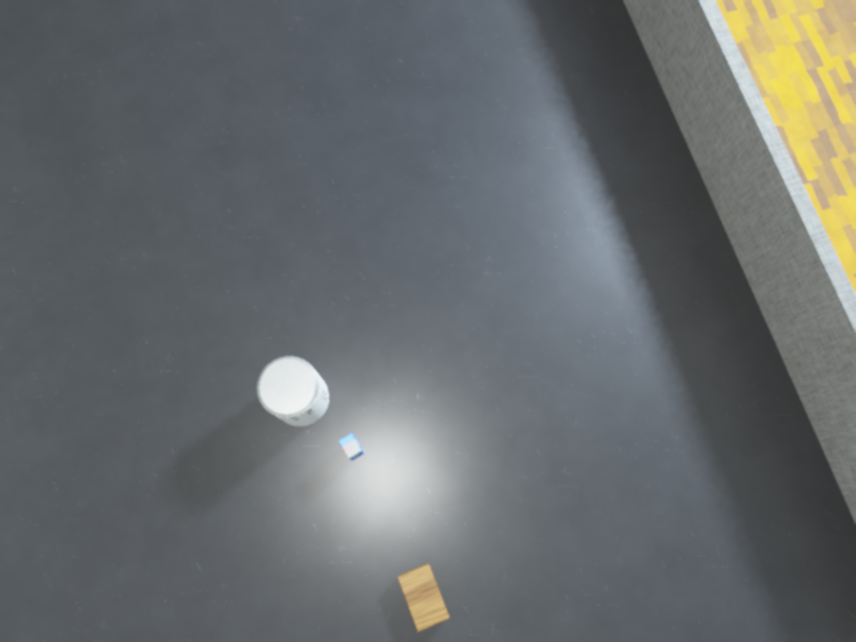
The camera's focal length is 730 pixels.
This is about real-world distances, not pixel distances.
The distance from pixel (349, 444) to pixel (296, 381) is 10.7 centimetres.
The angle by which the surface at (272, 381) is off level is 0 deg.
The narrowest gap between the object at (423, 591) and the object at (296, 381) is 22.3 centimetres.
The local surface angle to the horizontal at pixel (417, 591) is 0 deg.
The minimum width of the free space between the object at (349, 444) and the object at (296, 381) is 4.6 centimetres.
